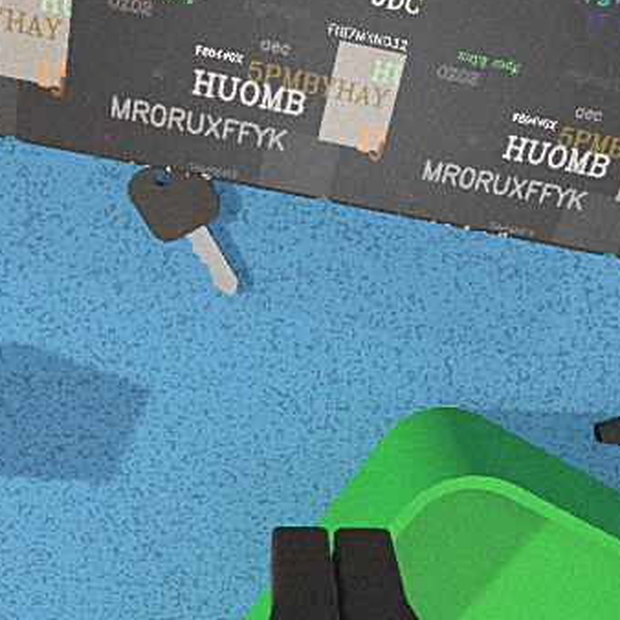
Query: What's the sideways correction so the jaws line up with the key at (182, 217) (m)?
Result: Probably 0.032 m left.
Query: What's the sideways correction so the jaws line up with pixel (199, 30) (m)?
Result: Probably 0.019 m left.
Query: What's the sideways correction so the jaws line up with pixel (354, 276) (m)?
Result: Probably 0.016 m right.
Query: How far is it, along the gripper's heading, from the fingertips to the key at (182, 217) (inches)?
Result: The key at (182, 217): 4.0 in.
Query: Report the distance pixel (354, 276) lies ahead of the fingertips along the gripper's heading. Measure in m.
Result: Around 0.105 m forward.
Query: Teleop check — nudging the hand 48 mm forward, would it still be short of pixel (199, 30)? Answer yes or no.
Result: No
